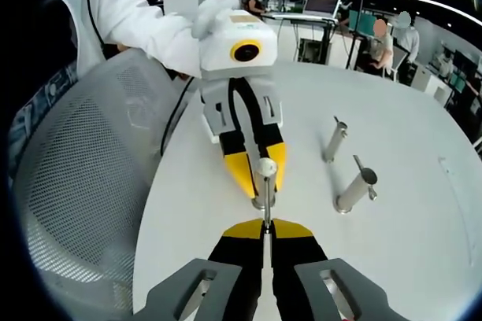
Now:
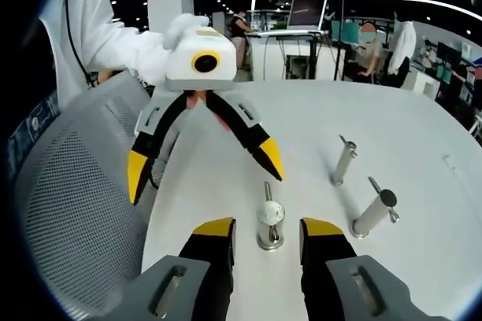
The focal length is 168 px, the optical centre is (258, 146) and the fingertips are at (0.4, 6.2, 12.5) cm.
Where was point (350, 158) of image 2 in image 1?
[341, 138]
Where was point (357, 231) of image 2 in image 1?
[341, 206]
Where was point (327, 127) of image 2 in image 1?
[328, 107]
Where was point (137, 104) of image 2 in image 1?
[152, 73]
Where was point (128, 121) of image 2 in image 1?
[143, 88]
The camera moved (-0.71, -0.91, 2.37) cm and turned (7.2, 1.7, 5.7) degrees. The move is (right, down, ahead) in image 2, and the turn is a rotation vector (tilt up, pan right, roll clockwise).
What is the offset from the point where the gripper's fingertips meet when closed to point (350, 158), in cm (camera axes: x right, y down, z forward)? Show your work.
In image 1: (341, 138)
Lens distortion: too large to triangulate
Estimated depth ≈ 16.2 cm
Right of the camera ≈ 10.0 cm
Down from the camera ≈ 1.3 cm
From the fingertips = (right, down, depth) - fingertips = (10.0, 1.3, 16.2) - (0.4, 6.2, 12.5) = (9.6, -4.9, 3.7) cm
Between the fingers? no
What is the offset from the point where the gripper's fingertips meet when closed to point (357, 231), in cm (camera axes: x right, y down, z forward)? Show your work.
In image 1: (341, 206)
Lens distortion: too large to triangulate
Estimated depth ≈ 13.3 cm
Right of the camera ≈ 10.1 cm
Down from the camera ≈ 8.7 cm
From the fingertips = (right, down, depth) - fingertips = (10.1, 8.7, 13.3) - (0.4, 6.2, 12.5) = (9.7, 2.5, 0.8) cm
Between the fingers? no
